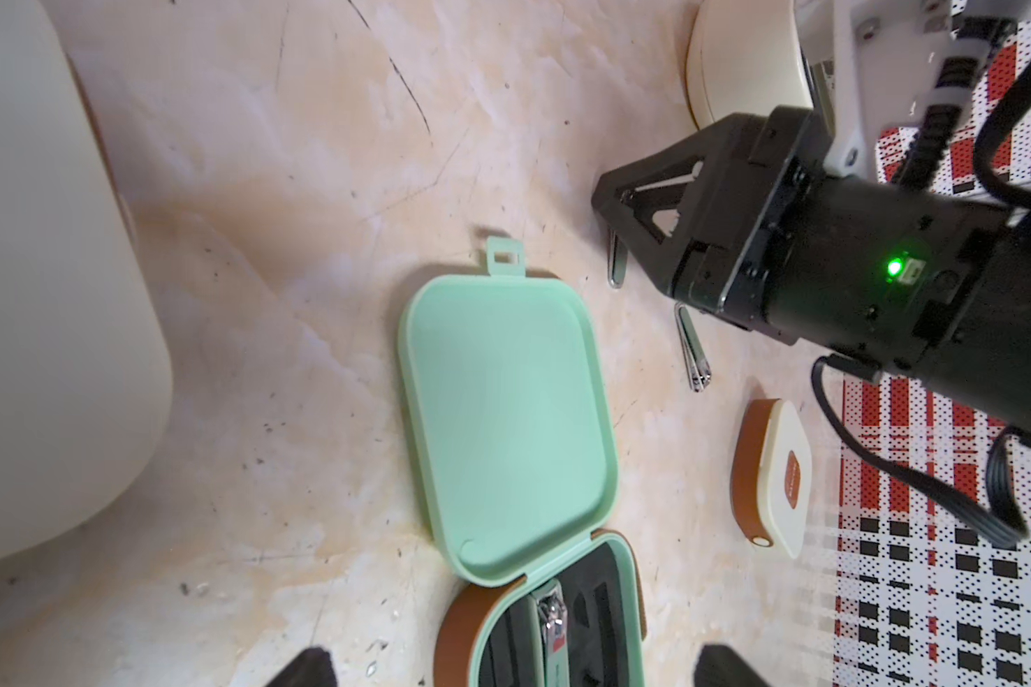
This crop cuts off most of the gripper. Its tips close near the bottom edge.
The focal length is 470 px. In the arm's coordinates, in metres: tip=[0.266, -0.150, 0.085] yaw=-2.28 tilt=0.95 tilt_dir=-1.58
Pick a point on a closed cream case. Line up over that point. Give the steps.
Closed cream case: at (772, 477)
Spot straight below the gripper: (343, 596)
Gap right in the picture ~ 0.325 m
Gap up in the picture ~ 0.019 m
Picture right, in the arm's axes = (cos(yaw), sin(yaw)) = (cos(-2.28), sin(-2.28)) = (-0.651, -0.759)
Picture up, in the arm's axes = (-sin(yaw), cos(yaw)) = (0.759, -0.651)
Move = gap right * picture right + gap up * picture up = 0.325 * (-0.651, -0.759) + 0.019 * (0.759, -0.651) = (-0.197, -0.259) m
New position = tip + move = (0.266, -0.150) + (-0.197, -0.259) = (0.069, -0.409) m
Length of the move = sqrt((-0.197)**2 + (-0.259)**2) = 0.325 m
Already lined up (within 0.02 m)? 0.325 >= 0.02, so no
